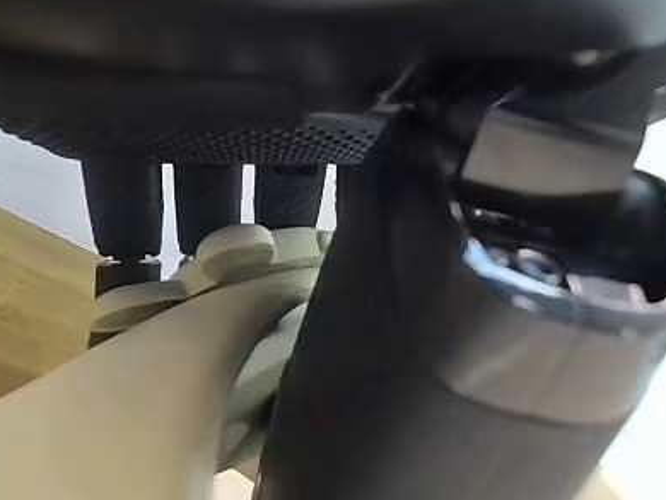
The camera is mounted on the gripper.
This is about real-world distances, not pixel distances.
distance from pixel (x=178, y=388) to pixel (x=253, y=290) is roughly 2.3 cm
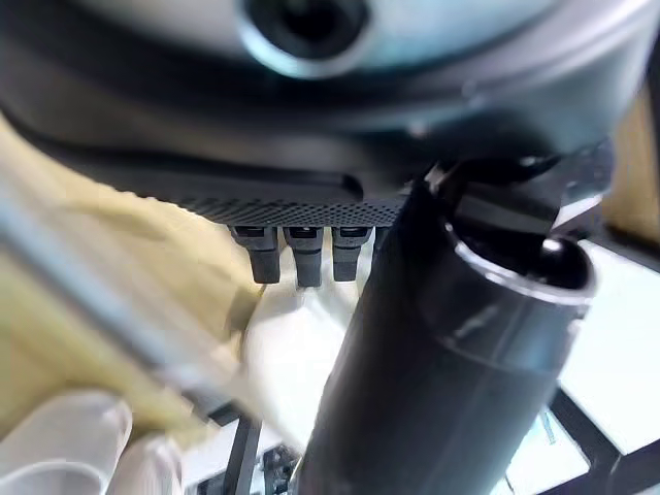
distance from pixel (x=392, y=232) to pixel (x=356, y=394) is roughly 3.9 cm
